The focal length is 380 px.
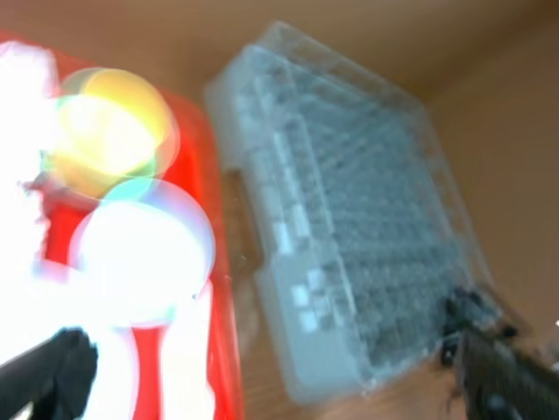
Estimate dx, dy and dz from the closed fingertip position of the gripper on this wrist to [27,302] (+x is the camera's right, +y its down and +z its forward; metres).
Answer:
(-0.194, 0.038, 0.194)

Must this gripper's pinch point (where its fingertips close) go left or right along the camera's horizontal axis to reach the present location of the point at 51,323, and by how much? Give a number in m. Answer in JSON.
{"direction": "left", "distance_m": 0.178}

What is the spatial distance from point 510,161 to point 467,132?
129 mm

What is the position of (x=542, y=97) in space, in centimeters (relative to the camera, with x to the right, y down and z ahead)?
(55.1, -23.6, 79.1)

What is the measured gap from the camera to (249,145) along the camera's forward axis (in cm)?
52.6

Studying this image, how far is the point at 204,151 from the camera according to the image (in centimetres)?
48.1

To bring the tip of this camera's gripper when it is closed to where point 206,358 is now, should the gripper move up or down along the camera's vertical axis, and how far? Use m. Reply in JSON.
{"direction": "down", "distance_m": 0.114}

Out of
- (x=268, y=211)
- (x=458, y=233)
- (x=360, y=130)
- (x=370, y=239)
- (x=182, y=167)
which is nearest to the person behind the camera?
(x=182, y=167)

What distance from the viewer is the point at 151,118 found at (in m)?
0.345

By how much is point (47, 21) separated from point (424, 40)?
2.328ft

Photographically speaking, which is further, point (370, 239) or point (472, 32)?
point (472, 32)

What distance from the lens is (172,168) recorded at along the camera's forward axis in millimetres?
438

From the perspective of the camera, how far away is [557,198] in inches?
28.75

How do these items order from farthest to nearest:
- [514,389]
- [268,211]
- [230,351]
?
[268,211] > [230,351] > [514,389]

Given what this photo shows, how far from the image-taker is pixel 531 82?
2.662 feet

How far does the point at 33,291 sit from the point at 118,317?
0.068 metres

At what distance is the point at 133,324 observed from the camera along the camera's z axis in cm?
33.6

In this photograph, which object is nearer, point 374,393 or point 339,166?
point 374,393

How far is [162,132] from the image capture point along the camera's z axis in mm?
343

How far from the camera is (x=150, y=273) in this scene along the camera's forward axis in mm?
322

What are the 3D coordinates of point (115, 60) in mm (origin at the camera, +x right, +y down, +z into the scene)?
(-194, -178, 445)

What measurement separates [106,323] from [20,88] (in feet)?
0.746

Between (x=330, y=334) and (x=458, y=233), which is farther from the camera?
(x=458, y=233)

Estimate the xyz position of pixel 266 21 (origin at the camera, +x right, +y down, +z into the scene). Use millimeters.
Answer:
(-24, -328, 657)

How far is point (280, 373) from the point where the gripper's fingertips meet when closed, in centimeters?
37.3

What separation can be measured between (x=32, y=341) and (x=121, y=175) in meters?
0.149

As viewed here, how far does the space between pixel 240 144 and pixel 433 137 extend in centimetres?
53.4
